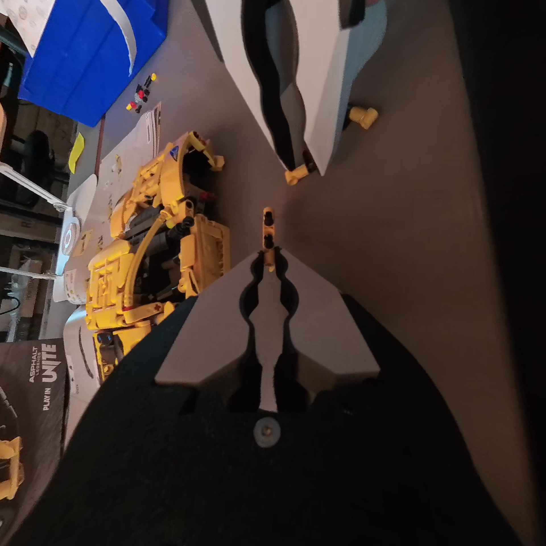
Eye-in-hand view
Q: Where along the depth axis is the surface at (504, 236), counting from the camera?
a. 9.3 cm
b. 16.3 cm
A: a
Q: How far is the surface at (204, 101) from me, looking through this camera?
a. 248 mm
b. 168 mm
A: a
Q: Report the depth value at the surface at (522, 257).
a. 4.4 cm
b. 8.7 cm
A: b
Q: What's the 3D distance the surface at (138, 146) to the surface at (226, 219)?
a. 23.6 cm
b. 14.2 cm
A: a
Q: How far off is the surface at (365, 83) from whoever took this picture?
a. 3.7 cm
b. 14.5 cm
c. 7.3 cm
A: b
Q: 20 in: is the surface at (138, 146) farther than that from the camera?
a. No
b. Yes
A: a
